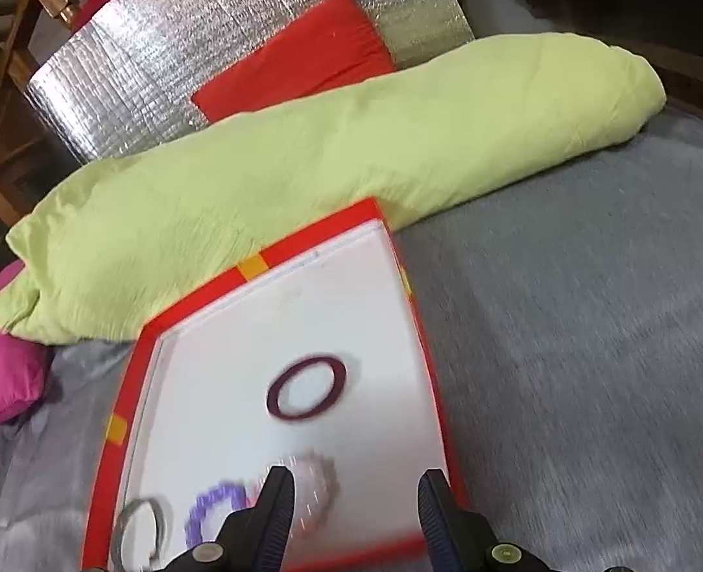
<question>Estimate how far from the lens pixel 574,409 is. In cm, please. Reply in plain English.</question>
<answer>The distance between the lens and pixel 574,409 is 16cm.</answer>
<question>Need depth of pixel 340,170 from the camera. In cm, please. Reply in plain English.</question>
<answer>From where the picture was taken, pixel 340,170 is about 33cm away.</answer>
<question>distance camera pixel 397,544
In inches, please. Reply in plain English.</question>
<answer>Along the camera's viewing axis, pixel 397,544 is 5in out.</answer>
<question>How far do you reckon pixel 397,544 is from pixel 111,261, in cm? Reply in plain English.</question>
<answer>The distance separating pixel 397,544 and pixel 111,261 is roughly 39cm.</answer>
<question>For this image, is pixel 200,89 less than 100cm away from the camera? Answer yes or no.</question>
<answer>Yes</answer>
